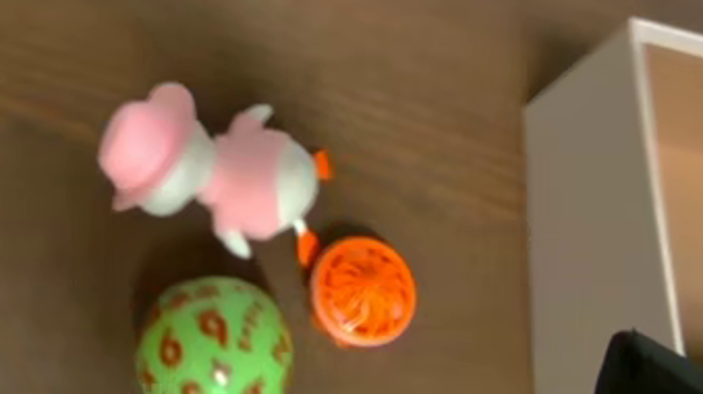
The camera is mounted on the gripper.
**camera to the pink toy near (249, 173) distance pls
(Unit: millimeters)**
Roughly 324 mm from the viewpoint.

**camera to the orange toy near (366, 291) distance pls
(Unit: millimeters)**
Roughly 328 mm from the viewpoint.

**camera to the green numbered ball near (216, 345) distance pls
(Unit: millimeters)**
Roughly 263 mm from the viewpoint.

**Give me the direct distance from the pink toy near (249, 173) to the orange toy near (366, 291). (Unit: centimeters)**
About 8 cm, straight-line.

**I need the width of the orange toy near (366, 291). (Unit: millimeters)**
About 52 mm across.

